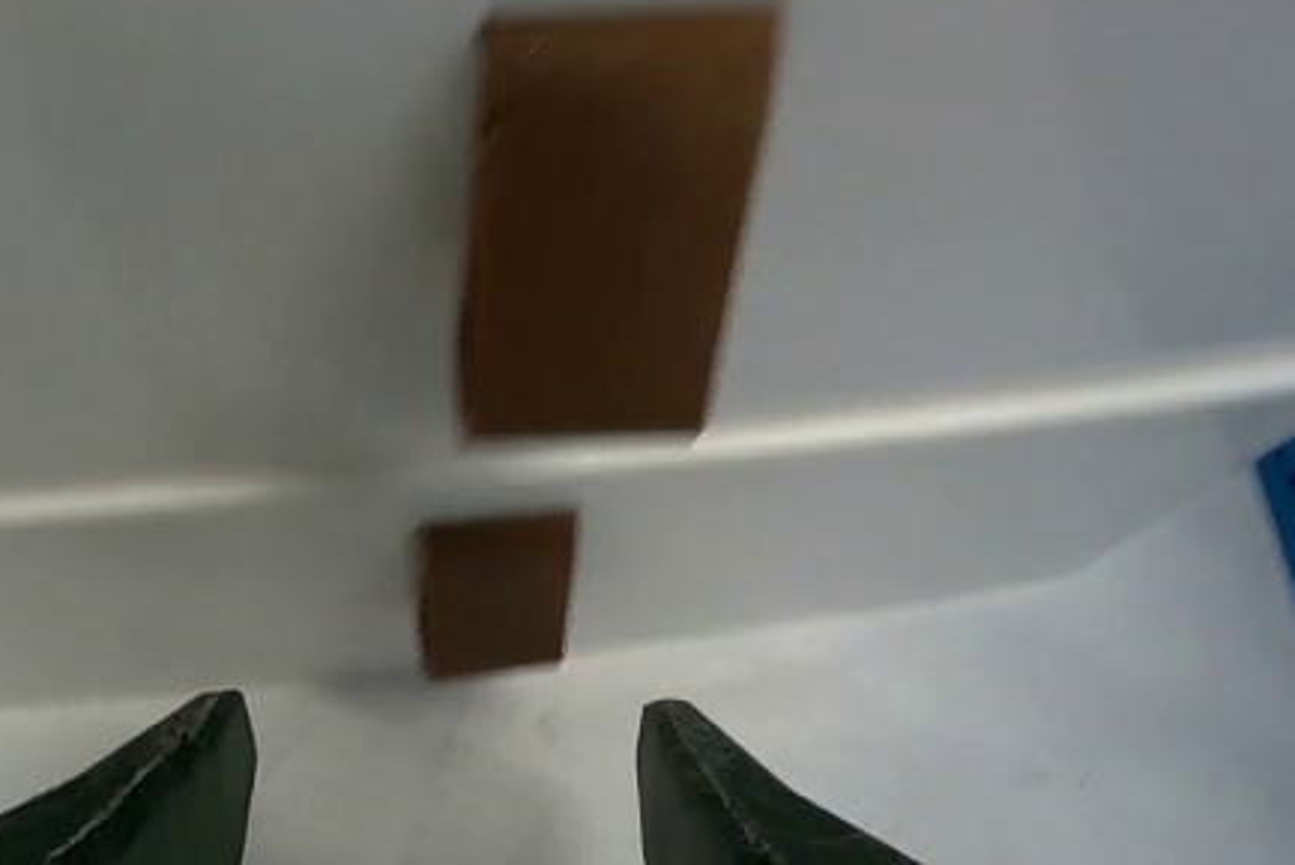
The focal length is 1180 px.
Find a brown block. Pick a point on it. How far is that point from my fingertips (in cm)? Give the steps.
Where the fingertips would meet: at (440, 724), depth ≈ 14.9 cm
Brown block: at (620, 124), depth ≈ 8.0 cm
Ahead = object depth - fingertip depth = 8.0 - 14.9 = -6.9 cm
Right of the fingertips ≈ 1.5 cm
Down from the fingertips ≈ -4.9 cm
Total distance = sqrt(ahead^2 + right^2 + down^2) = sqrt((-6.9)^2 + 1.5^2 + (-4.9)^2) = 8.6 cm
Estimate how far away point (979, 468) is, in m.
0.149
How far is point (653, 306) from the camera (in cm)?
9.5
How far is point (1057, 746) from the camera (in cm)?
21.4
